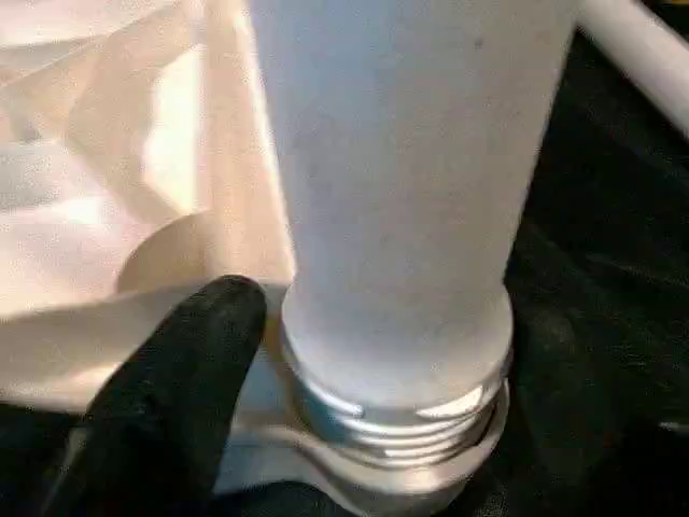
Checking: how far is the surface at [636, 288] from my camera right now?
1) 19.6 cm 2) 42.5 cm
1
